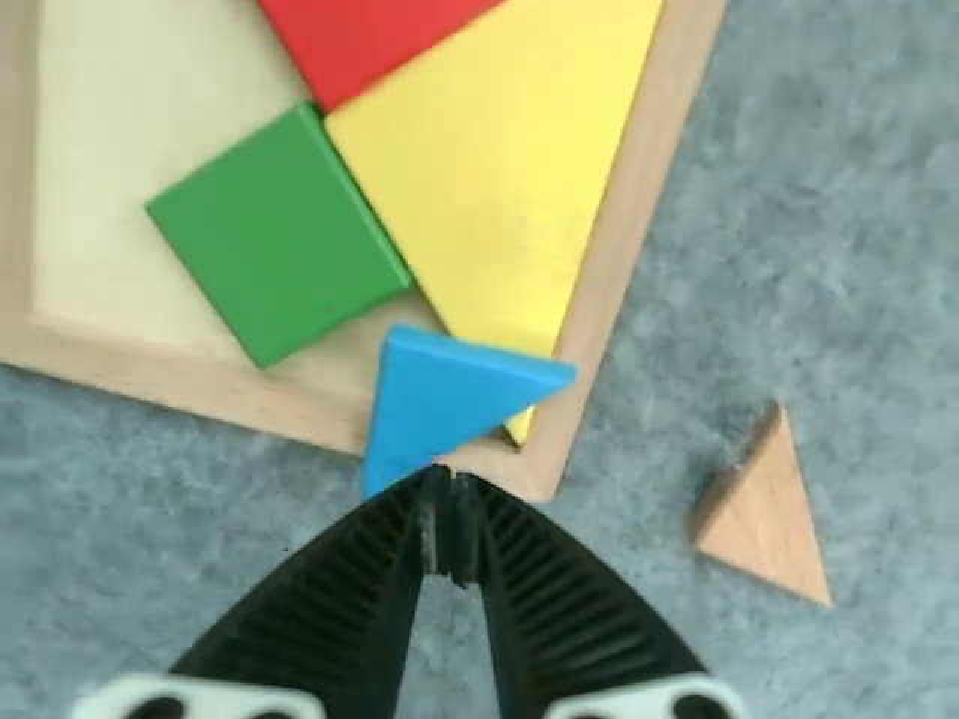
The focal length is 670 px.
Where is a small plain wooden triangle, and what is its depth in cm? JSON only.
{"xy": [764, 517], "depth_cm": 13.7}
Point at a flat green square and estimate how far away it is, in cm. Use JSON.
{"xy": [276, 232], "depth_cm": 11.9}
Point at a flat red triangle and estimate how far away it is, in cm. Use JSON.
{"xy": [369, 39], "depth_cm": 10.9}
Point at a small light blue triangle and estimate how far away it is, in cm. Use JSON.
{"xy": [441, 397], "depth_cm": 12.4}
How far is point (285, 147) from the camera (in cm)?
11.5
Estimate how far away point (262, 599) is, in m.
0.088
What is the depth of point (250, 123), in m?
0.119
